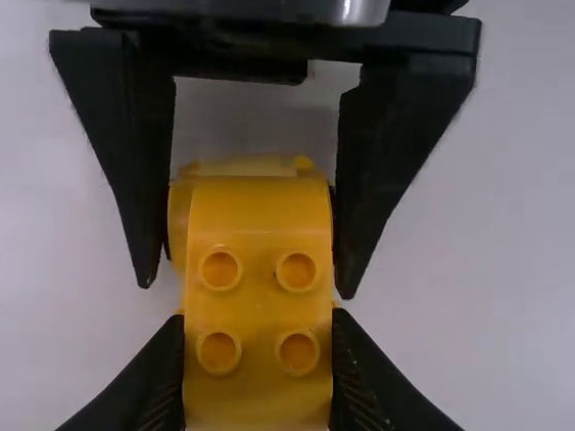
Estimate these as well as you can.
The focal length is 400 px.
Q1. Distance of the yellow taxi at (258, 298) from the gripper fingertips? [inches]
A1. 0.6in.

